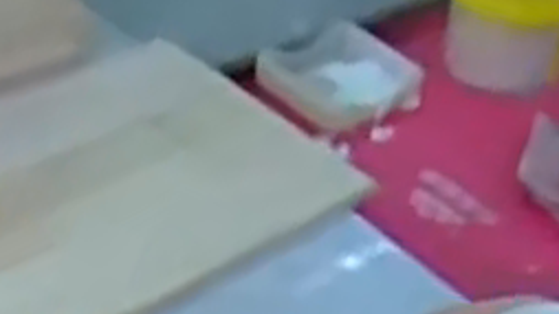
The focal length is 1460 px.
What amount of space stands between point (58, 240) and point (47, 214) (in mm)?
14

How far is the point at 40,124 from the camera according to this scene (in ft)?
2.555

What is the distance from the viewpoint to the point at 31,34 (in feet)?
2.567

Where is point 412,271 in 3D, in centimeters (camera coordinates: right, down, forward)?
(6.3, 5.5, 69.1)

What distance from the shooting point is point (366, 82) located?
2.848 feet

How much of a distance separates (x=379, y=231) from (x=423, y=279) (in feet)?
0.129

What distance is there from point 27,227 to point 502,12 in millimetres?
328

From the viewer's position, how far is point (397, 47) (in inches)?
34.62

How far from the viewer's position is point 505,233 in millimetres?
755

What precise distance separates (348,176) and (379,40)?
0.142 meters

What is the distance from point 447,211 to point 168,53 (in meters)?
0.177

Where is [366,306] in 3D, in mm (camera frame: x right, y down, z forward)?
(40, 69, 664)

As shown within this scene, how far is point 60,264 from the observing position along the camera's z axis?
69.2cm

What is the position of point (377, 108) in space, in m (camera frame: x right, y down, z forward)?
(0.058, -0.029, 0.860)

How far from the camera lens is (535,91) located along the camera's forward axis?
0.907 metres

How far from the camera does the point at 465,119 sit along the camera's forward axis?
0.893 metres

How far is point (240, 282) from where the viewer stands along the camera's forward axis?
27.03 inches
